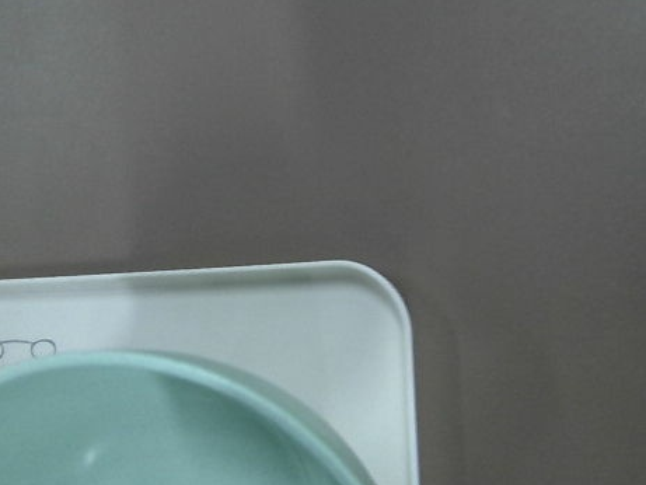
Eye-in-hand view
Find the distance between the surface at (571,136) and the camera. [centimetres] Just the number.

27.0

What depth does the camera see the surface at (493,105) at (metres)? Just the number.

0.284

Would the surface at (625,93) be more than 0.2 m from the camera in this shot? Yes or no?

yes

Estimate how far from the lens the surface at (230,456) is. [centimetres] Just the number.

19.9

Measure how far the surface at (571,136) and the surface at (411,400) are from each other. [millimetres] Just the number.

134

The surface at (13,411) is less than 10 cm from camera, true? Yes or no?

no

